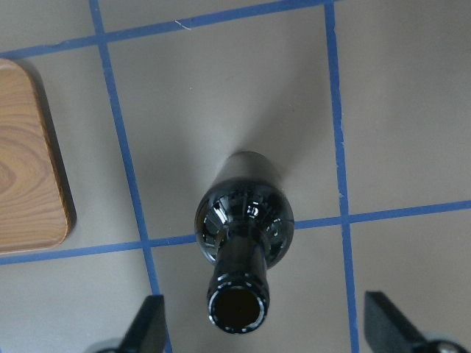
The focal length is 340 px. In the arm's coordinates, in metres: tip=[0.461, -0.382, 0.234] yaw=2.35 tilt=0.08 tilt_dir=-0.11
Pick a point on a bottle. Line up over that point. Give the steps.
Bottle: at (244, 222)
Where the gripper would land: (262, 299)
Offset right in the picture ≈ -0.011 m
Offset up in the picture ≈ 0.018 m
Picture right, in the arm's axes = (cos(yaw), sin(yaw)) = (cos(2.35), sin(2.35)) = (-0.703, 0.711)
Picture up, in the arm's axes = (-sin(yaw), cos(yaw)) = (-0.711, -0.703)
Move = offset right · picture right + offset up · picture up = -0.011 · (-0.703, 0.711) + 0.018 · (-0.711, -0.703) = (-0.005, -0.020) m
Goal = tip + move = (0.461, -0.382) + (-0.005, -0.020) = (0.456, -0.402) m
Length of the move = √((-0.005)² + (-0.020)²) = 0.021 m
Lined up to begin with (within 0.02 m)? 0.021 ≥ 0.02, so no
